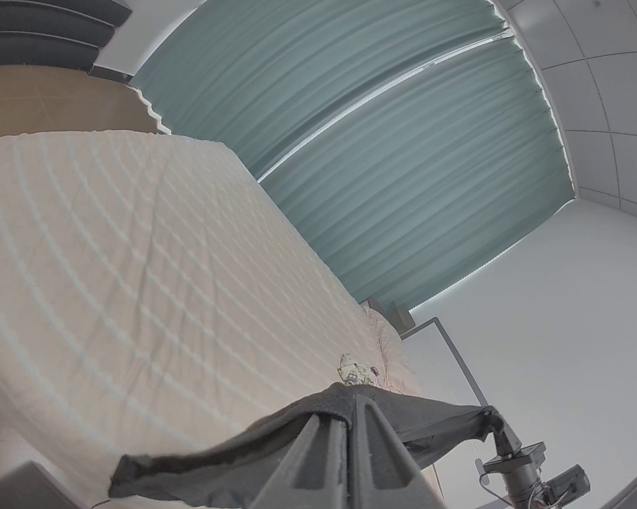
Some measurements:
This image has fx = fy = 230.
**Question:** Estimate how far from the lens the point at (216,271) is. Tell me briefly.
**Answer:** The camera sees the point at (216,271) at a depth of 2.1 feet.

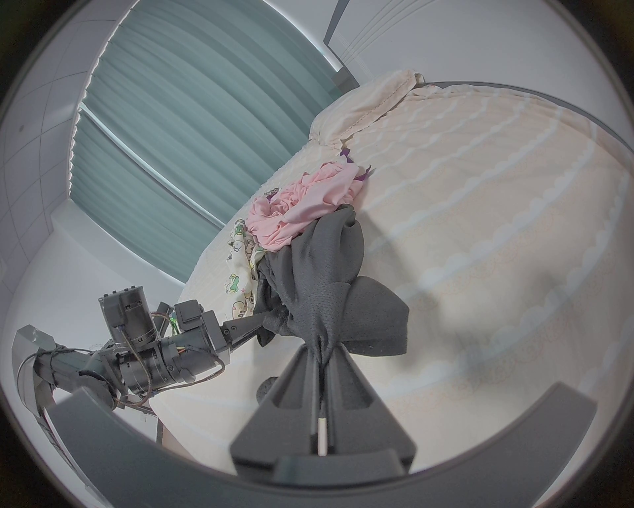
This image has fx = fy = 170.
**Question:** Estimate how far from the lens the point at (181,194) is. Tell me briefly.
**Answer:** The camera sees the point at (181,194) at a depth of 4.8 feet.

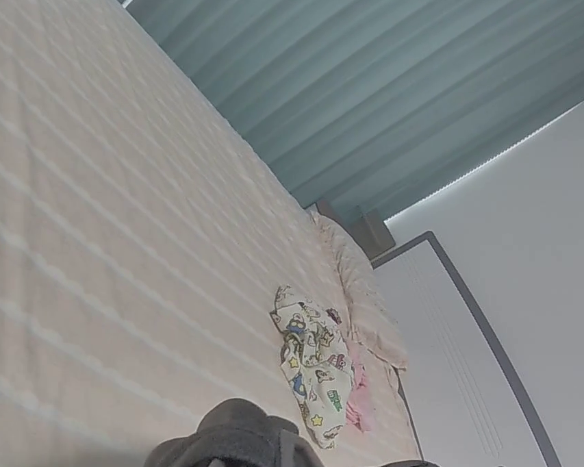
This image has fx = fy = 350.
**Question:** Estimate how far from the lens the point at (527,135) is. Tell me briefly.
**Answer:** The camera sees the point at (527,135) at a depth of 6.2 feet.

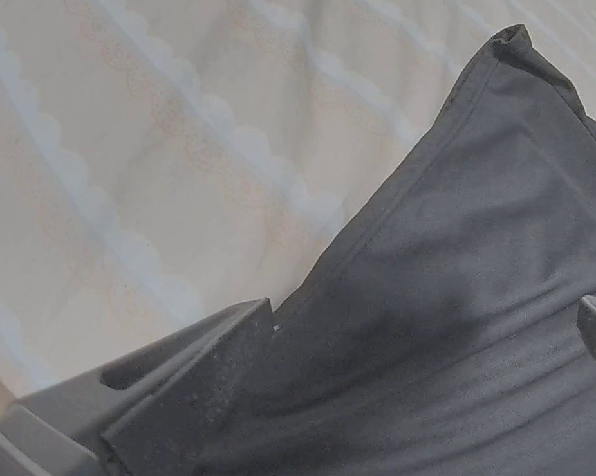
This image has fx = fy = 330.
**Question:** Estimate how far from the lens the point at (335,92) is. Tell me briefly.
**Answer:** The camera sees the point at (335,92) at a depth of 0.6 feet.

